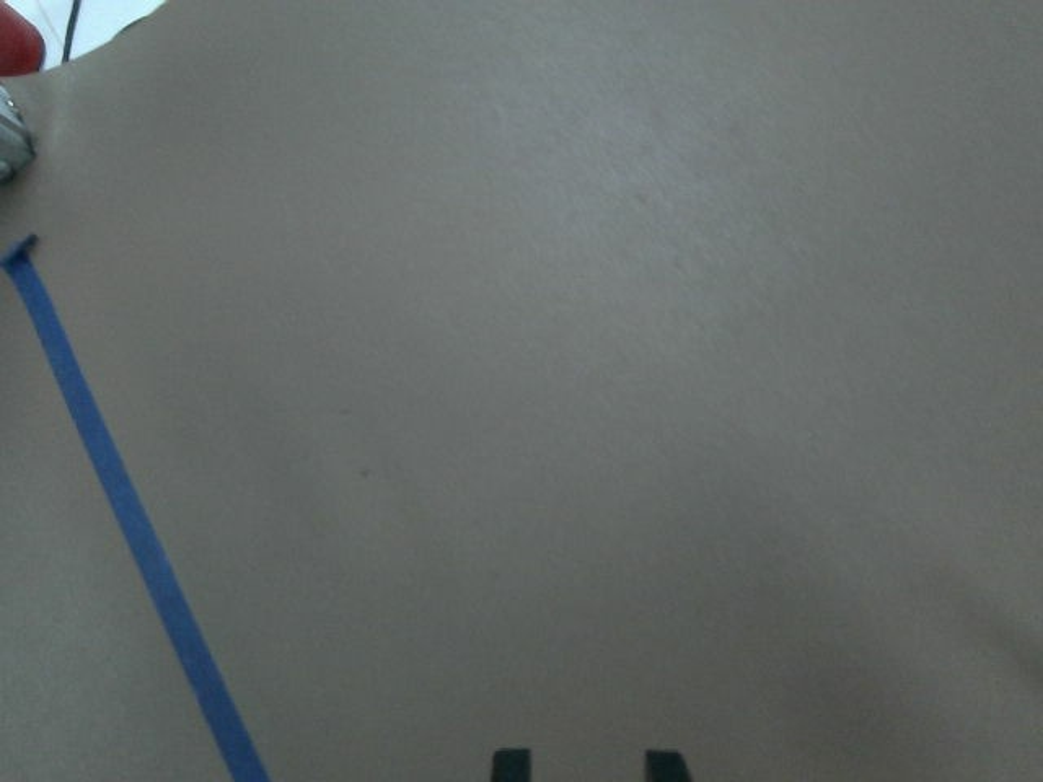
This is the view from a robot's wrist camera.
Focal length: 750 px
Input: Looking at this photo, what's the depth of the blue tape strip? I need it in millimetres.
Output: Approx. 219 millimeters.
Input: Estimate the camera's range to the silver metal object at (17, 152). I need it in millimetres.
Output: Approx. 294 millimeters.
